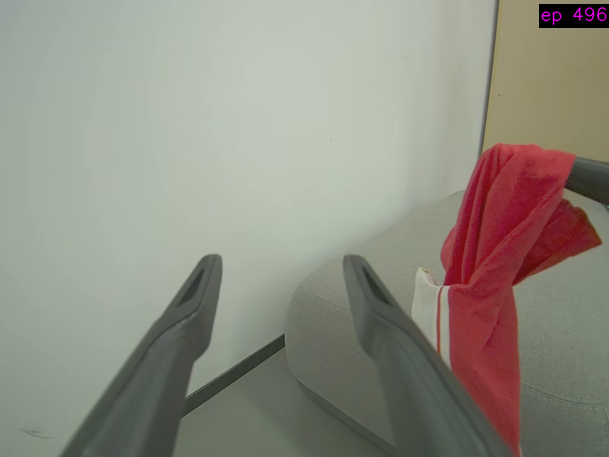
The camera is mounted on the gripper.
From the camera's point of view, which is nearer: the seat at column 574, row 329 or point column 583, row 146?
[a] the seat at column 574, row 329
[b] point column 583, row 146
[a] the seat at column 574, row 329
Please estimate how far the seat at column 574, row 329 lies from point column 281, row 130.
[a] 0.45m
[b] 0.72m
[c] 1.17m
[b] 0.72m
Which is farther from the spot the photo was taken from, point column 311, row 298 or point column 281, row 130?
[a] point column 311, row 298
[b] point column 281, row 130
[b] point column 281, row 130
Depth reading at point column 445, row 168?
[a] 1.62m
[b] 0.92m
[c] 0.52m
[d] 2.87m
[a] 1.62m
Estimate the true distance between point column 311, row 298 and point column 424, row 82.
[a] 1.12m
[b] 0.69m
[a] 1.12m
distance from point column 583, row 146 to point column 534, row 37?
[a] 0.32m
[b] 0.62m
[b] 0.62m
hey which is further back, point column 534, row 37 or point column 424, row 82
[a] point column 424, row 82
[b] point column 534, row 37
[b] point column 534, row 37
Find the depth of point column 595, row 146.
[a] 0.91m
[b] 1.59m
[b] 1.59m
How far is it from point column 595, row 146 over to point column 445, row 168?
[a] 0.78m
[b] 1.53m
[a] 0.78m
